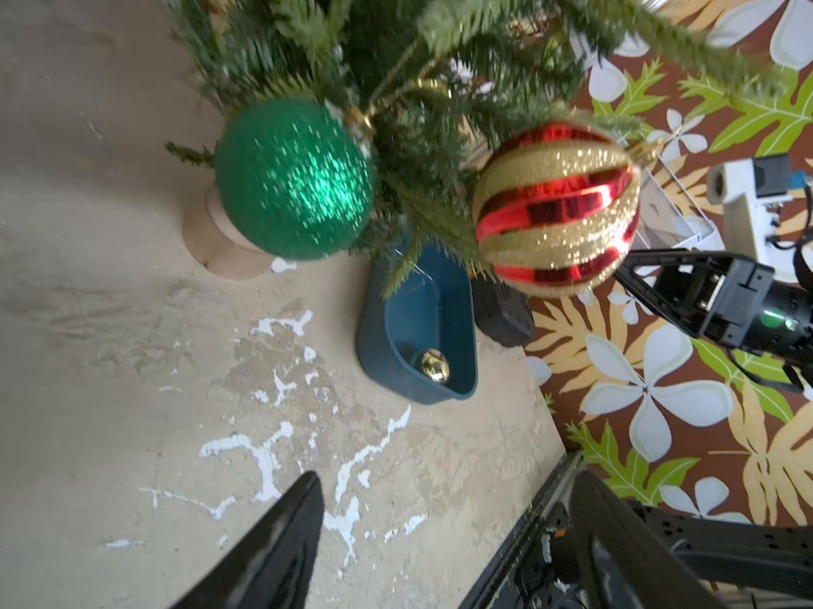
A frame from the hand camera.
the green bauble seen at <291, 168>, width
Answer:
around 5.1cm
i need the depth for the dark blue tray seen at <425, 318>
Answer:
around 53.8cm
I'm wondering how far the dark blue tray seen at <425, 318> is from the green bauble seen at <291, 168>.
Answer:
around 42.9cm
